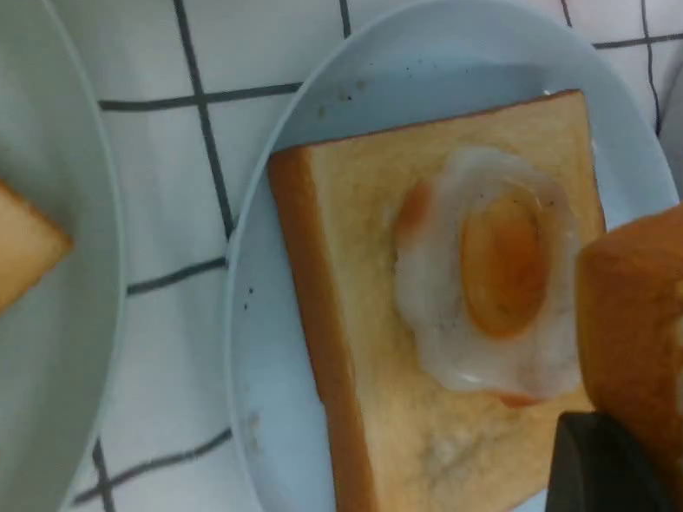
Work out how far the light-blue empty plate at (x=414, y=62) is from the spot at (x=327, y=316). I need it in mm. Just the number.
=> 85
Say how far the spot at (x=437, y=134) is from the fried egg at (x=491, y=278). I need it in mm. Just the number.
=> 43
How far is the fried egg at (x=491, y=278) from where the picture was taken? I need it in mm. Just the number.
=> 221
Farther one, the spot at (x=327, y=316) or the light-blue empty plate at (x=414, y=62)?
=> light-blue empty plate at (x=414, y=62)
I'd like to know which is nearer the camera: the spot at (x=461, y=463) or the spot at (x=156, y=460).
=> spot at (x=156, y=460)
